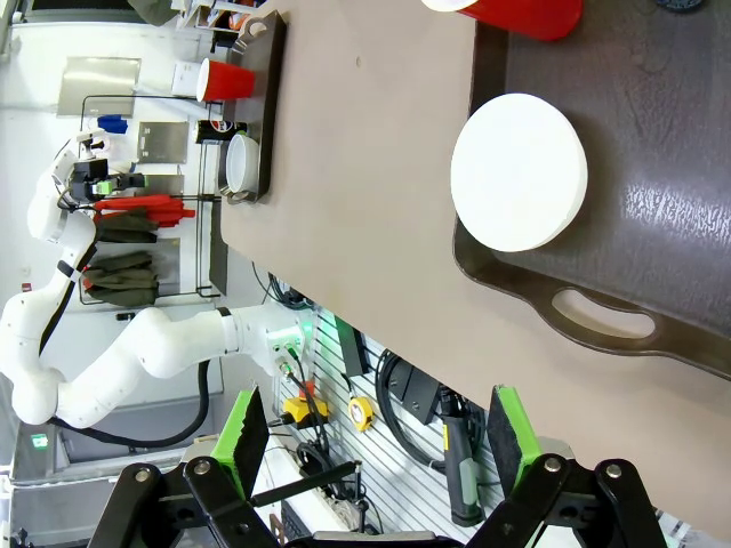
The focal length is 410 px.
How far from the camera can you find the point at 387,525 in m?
0.78

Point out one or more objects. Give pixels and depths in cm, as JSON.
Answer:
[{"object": "bowl", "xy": [517, 172], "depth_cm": 27.1}]

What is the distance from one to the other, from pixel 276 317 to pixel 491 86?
0.77m

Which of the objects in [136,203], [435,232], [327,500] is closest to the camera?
[435,232]

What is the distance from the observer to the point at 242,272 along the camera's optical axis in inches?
148.66

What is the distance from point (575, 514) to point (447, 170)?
14.14 inches

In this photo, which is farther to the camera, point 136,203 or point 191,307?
point 191,307

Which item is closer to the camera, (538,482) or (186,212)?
(538,482)

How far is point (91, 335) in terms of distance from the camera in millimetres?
3711

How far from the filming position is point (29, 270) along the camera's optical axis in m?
3.03

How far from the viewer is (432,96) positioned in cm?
40.6

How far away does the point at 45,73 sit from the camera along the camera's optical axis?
2.58 m

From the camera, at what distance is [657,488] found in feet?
0.77

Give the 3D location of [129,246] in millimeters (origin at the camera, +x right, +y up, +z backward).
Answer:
(-2485, 390, -3867)

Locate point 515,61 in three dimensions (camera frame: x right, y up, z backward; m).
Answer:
(0.131, 0.195, -0.313)

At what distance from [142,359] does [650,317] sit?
0.86m

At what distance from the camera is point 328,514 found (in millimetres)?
920

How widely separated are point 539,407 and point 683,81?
0.938 ft
